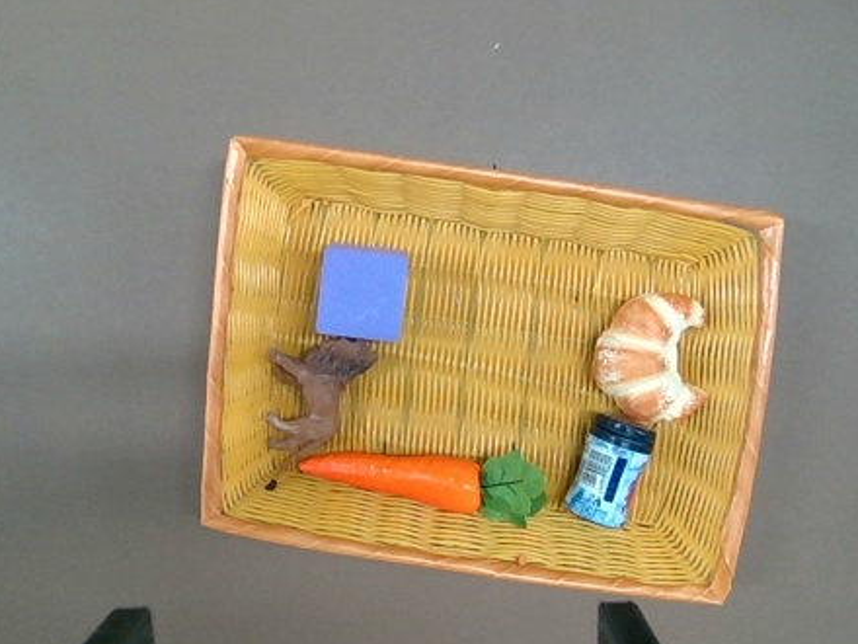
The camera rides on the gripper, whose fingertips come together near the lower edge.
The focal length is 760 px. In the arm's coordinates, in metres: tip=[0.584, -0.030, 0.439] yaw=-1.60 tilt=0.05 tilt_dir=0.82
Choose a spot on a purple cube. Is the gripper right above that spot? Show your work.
Purple cube: at (361, 299)
Spot straight below the gripper: (432, 373)
Gap right in the picture ≈ -0.047 m
Gap up in the picture ≈ 0.059 m
Picture right, in the arm's axes = (cos(yaw), sin(yaw)) = (cos(-1.60), sin(-1.60)) = (-0.029, -1.000)
Picture up, in the arm's axes = (-sin(yaw), cos(yaw)) = (1.000, -0.029)
Move = gap right * picture right + gap up * picture up = -0.047 * (-0.029, -1.000) + 0.059 * (1.000, -0.029) = (0.060, 0.045) m
Goal = tip + move = (0.584, -0.030) + (0.060, 0.045) = (0.644, 0.015) m
Length of the move = sqrt(0.060^2 + 0.045^2) = 0.075 m
Lined up (within 0.02 m)? 0.075 >= 0.02, so no
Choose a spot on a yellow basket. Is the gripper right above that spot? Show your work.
Yellow basket: at (527, 260)
Spot straight below the gripper: (432, 373)
Gap right in the picture ≈ 0.074 m
Gap up in the picture ≈ 0.086 m
Picture right, in the arm's axes = (cos(yaw), sin(yaw)) = (cos(-1.60), sin(-1.60)) = (-0.029, -1.000)
Picture up, in the arm's axes = (-sin(yaw), cos(yaw)) = (1.000, -0.029)
Move = gap right * picture right + gap up * picture up = 0.074 * (-0.029, -1.000) + 0.086 * (1.000, -0.029) = (0.084, -0.076) m
Goal = tip + move = (0.584, -0.030) + (0.084, -0.076) = (0.668, -0.106) m
Length of the move = sqrt(0.084^2 + (-0.076)^2) = 0.113 m
Lined up (within 0.02 m)? 0.113 >= 0.02, so no
